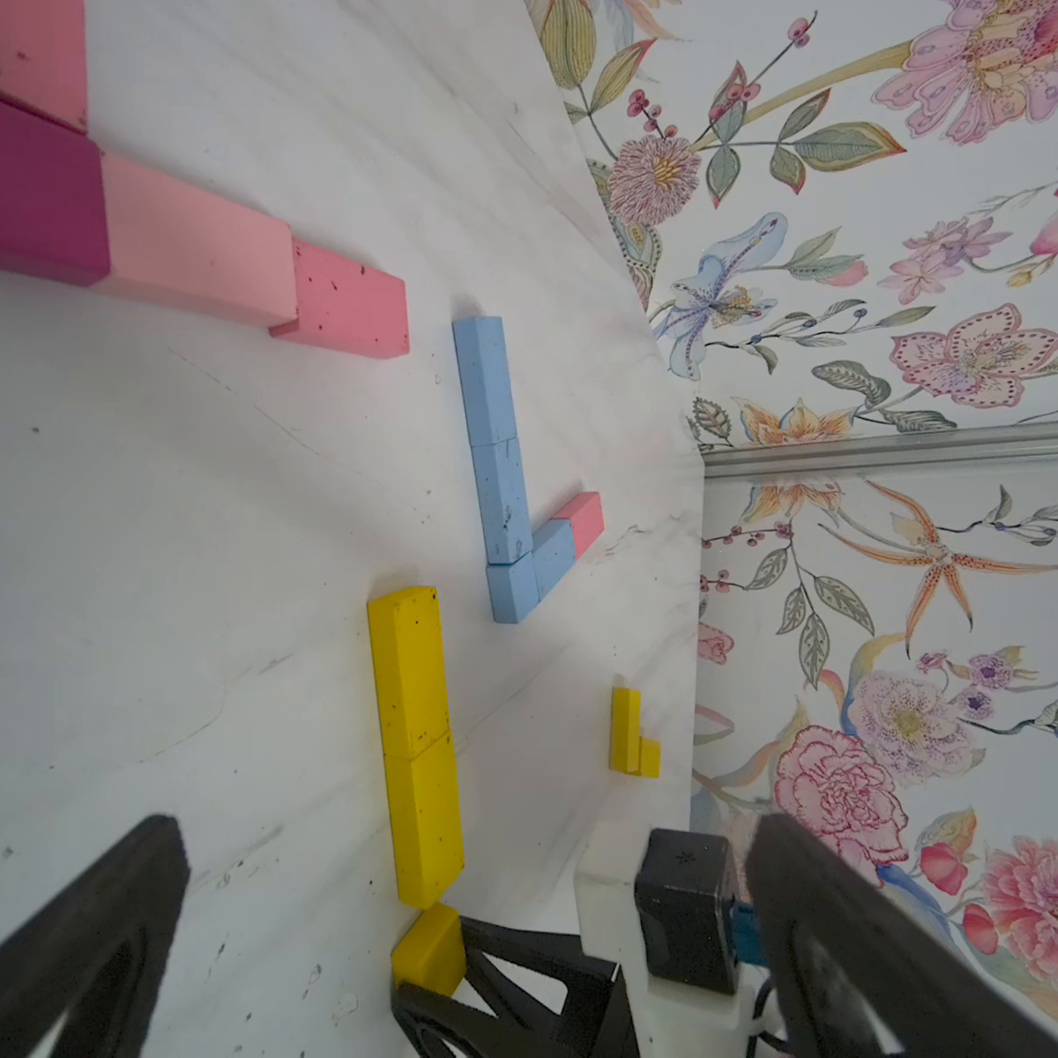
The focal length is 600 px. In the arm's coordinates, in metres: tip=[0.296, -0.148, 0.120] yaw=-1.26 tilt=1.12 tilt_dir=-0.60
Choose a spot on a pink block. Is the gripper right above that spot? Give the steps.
Pink block: at (351, 299)
Where the gripper would land: (105, 754)
Error right in the image ≈ 0.067 m
Error up in the image ≈ 0.137 m
Image right, in the arm's axes = (cos(yaw), sin(yaw)) = (cos(-1.26), sin(-1.26)) = (0.306, -0.952)
Image up, in the arm's axes = (-sin(yaw), cos(yaw)) = (0.952, 0.306)
Move = error right × image right + error up × image up = 0.067 × (0.306, -0.952) + 0.137 × (0.952, 0.306) = (0.151, -0.022) m
Target = tip + move = (0.296, -0.148) + (0.151, -0.022) = (0.447, -0.170) m
Distance to move = √(0.151² + (-0.022)²) = 0.153 m
Lined up (within 0.02 m)? 0.153 ≥ 0.02, so no
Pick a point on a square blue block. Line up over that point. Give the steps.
Square blue block: at (480, 346)
Where the gripper would land: (105, 754)
Error right in the image ≈ 0.161 m
Error up in the image ≈ 0.152 m
Image right, in the arm's axes = (cos(yaw), sin(yaw)) = (cos(-1.26), sin(-1.26)) = (0.306, -0.952)
Image up, in the arm's axes = (-sin(yaw), cos(yaw)) = (0.952, 0.306)
Move = error right × image right + error up × image up = 0.161 × (0.306, -0.952) + 0.152 × (0.952, 0.306) = (0.194, -0.107) m
Target = tip + move = (0.296, -0.148) + (0.194, -0.107) = (0.490, -0.255) m
Distance to move = √(0.194² + (-0.107)²) = 0.222 m
Already lined up (within 0.02 m)? 0.222 ≥ 0.02, so no
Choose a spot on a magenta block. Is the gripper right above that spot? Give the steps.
Magenta block: at (16, 214)
Where the gripper would land: (105, 754)
Error right in the image ≈ -0.034 m
Error up in the image ≈ 0.115 m
Image right, in the arm's axes = (cos(yaw), sin(yaw)) = (cos(-1.26), sin(-1.26)) = (0.306, -0.952)
Image up, in the arm's axes = (-sin(yaw), cos(yaw)) = (0.952, 0.306)
Move = error right × image right + error up × image up = -0.034 × (0.306, -0.952) + 0.115 × (0.952, 0.306) = (0.099, 0.068) m
Target = tip + move = (0.296, -0.148) + (0.099, 0.068) = (0.395, -0.080) m
Distance to move = √(0.099² + 0.068²) = 0.120 m
Lined up (within 0.02 m)? 0.120 ≥ 0.02, so no
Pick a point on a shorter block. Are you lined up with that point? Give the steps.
Shorter block: at (421, 784)
Where the gripper would land: (105, 754)
Error right in the image ≈ 0.117 m
Error up in the image ≈ -0.034 m
Image right, in the arm's axes = (cos(yaw), sin(yaw)) = (cos(-1.26), sin(-1.26)) = (0.306, -0.952)
Image up, in the arm's axes = (-sin(yaw), cos(yaw)) = (0.952, 0.306)
Move = error right × image right + error up × image up = 0.117 × (0.306, -0.952) + (-0.034) × (0.952, 0.306) = (0.003, -0.122) m
Target = tip + move = (0.296, -0.148) + (0.003, -0.122) = (0.299, -0.270) m
Distance to move = √(0.003² + (-0.122)²) = 0.122 m
Lined up (within 0.02 m)? 0.122 ≥ 0.02, so no
